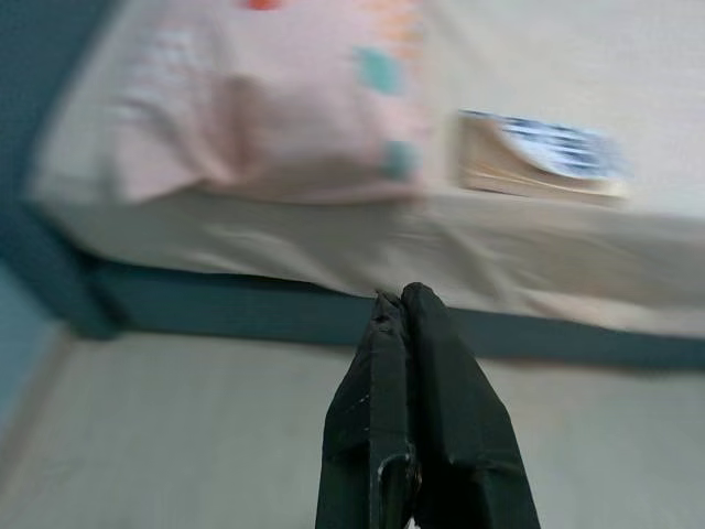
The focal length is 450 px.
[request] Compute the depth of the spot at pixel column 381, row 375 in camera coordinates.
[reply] That's 7.1 centimeters.
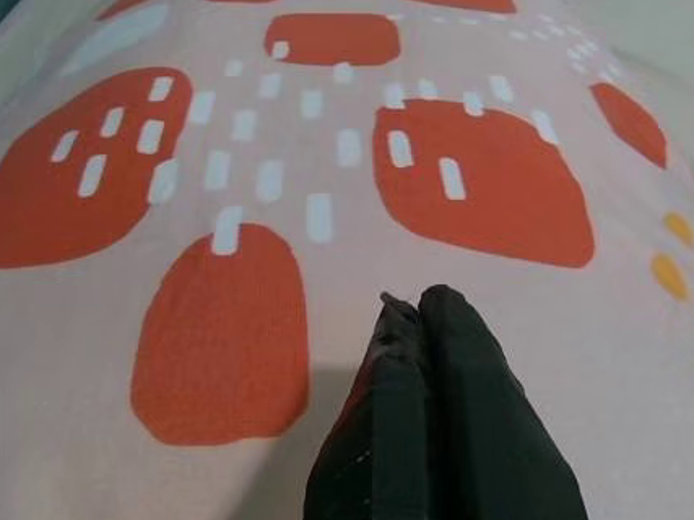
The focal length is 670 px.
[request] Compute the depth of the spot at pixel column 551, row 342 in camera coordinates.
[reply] That's 14.5 centimeters.
